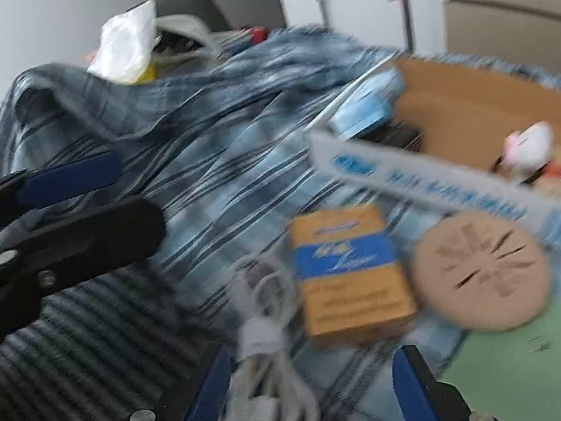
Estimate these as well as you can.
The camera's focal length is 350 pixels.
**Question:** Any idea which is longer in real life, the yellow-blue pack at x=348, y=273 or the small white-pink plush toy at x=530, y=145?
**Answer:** the yellow-blue pack

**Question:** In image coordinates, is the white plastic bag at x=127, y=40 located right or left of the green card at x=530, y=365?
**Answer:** left

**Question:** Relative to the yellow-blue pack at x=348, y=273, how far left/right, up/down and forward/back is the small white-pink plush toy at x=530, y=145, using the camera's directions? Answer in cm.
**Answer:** right by 12.7 centimeters / up by 8.4 centimeters / forward by 0.5 centimeters

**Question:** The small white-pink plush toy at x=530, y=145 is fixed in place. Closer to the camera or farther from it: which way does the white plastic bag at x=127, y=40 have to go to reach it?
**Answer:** closer

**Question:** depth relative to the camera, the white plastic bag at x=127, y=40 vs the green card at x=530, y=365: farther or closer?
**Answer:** farther

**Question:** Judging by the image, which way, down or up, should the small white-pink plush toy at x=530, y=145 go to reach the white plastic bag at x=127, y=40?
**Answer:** up

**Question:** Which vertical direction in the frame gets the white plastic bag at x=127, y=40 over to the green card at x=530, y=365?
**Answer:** down

